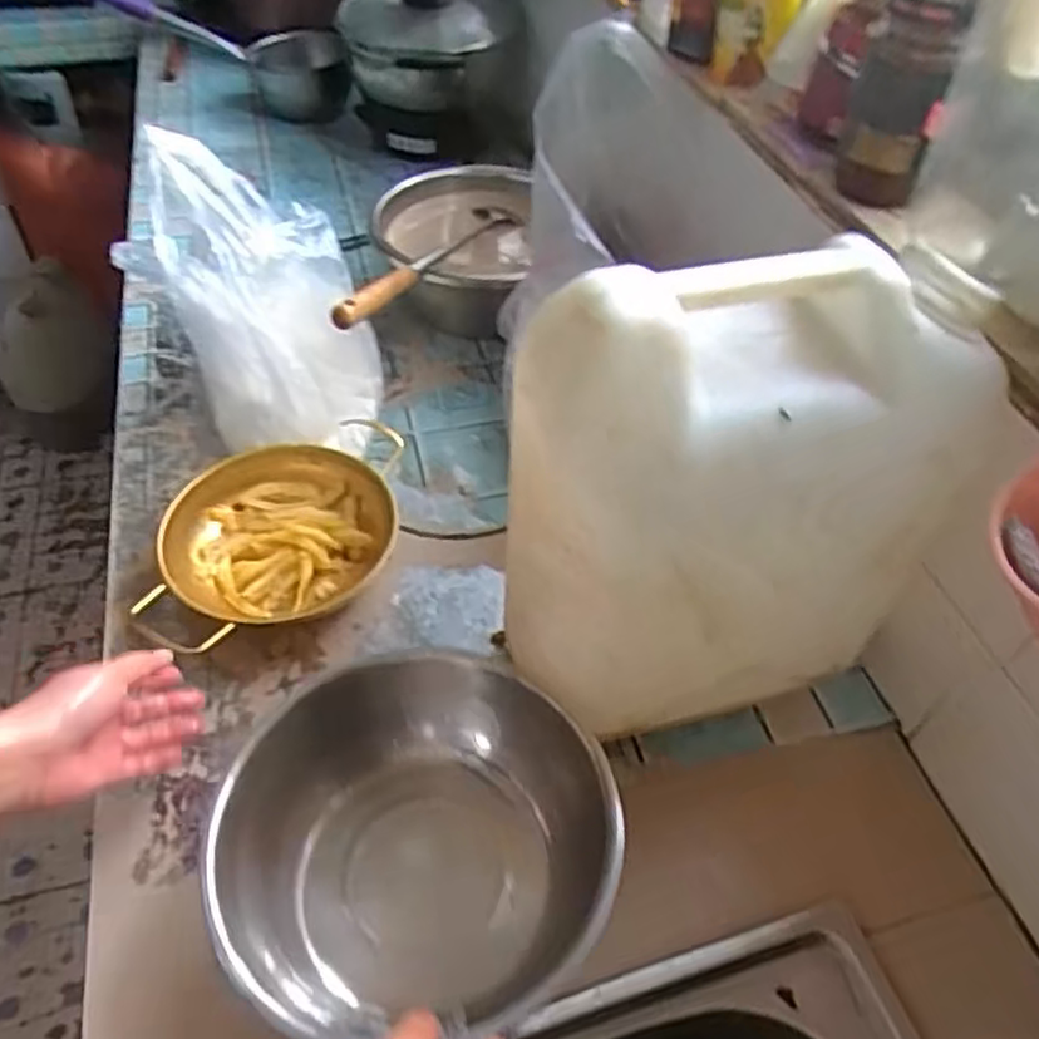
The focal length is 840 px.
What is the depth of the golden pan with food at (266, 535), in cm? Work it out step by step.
Opposite edges: (128, 611), (399, 524)
Actual size ≈ 24.0 cm
Size in the image = √((399 - 128)² + (611 - 524)²) = 285 px
Depth = focal length × actual size / size in the image = 840 × 24.0 / 285 = 70.7 cm
